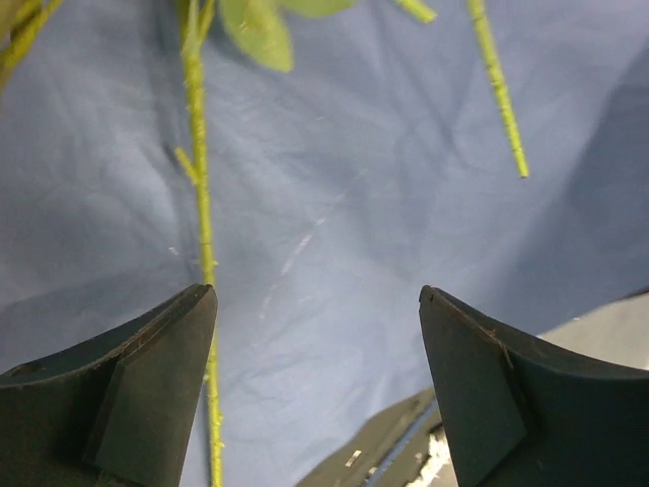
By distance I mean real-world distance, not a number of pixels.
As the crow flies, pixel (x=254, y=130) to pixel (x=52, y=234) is 9 cm.
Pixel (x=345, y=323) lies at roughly 23 cm from the camera.
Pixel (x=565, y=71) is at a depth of 30 cm.
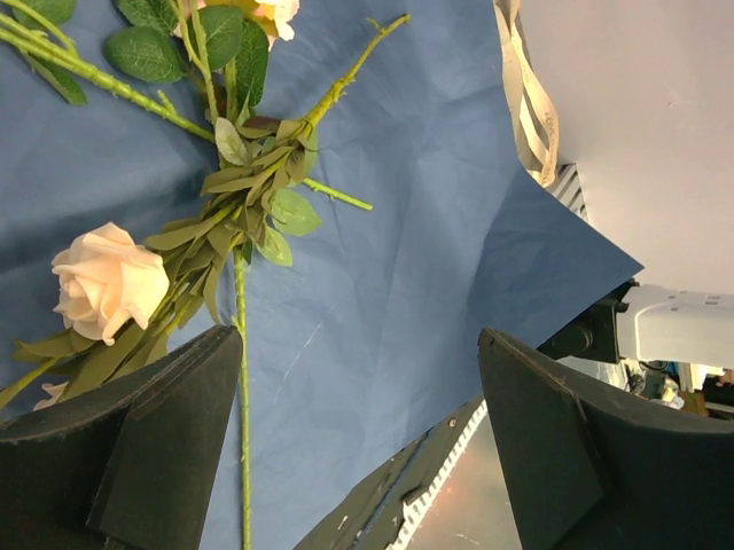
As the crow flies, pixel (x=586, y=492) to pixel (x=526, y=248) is 41 cm.
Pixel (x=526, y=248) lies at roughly 46 cm from the camera.
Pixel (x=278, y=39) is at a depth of 31 cm.
